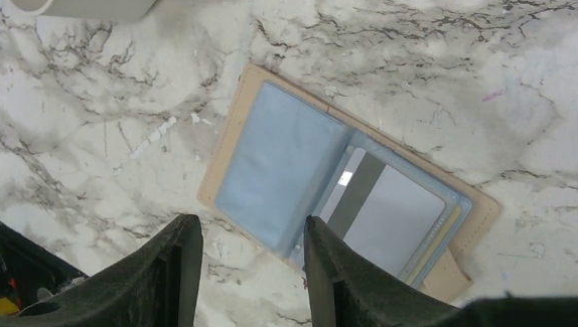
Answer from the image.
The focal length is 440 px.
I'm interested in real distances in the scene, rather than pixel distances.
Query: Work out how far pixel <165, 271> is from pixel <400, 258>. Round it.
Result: Around 16 centimetres.
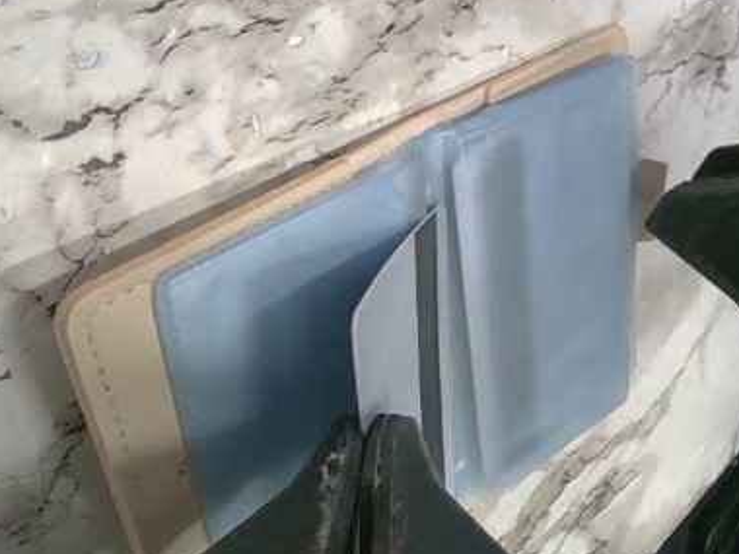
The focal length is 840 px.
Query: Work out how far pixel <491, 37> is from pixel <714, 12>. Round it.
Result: Around 11 centimetres.
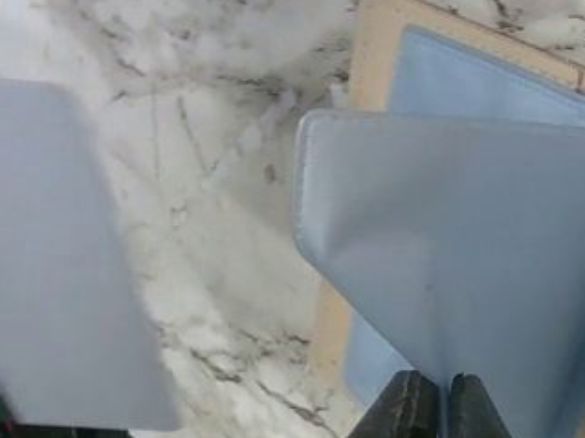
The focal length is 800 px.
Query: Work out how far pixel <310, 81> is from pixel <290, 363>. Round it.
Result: Around 9 centimetres.
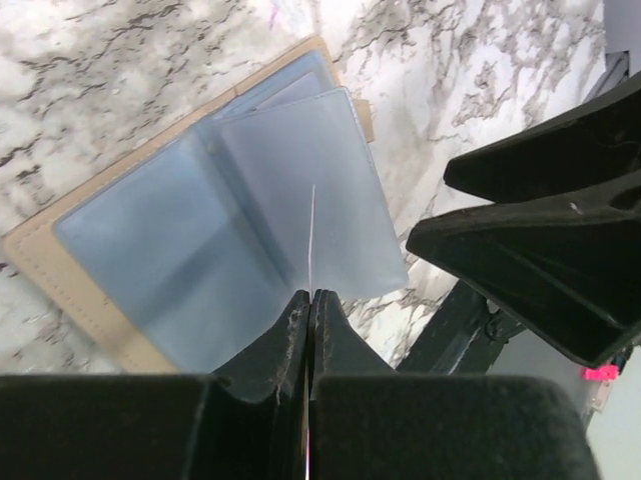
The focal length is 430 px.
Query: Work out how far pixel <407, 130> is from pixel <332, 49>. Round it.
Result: Around 8 centimetres.
